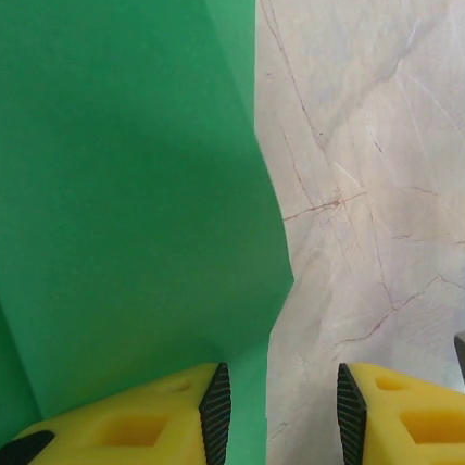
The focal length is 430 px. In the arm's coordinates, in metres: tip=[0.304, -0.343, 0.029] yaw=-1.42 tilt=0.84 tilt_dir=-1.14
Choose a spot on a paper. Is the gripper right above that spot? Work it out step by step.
Paper: pixel (95, 96)
Spot straight below the gripper: (245, 364)
Offset right in the picture ≈ -0.029 m
Offset up in the picture ≈ 0.060 m
Picture right, in the arm's axes = (cos(yaw), sin(yaw)) = (cos(-1.42), sin(-1.42)) = (0.150, -0.989)
Picture up, in the arm's axes = (-sin(yaw), cos(yaw)) = (0.989, 0.150)
Move = offset right × picture right + offset up × picture up = -0.029 × (0.150, -0.989) + 0.060 × (0.989, 0.150) = (0.055, 0.038) m
Goal = tip + move = (0.304, -0.343) + (0.055, 0.038) = (0.359, -0.305) m
Length of the move = √(0.055² + 0.038²) = 0.067 m
Lined up (within 0.02 m)? 0.067 ≥ 0.02, so no
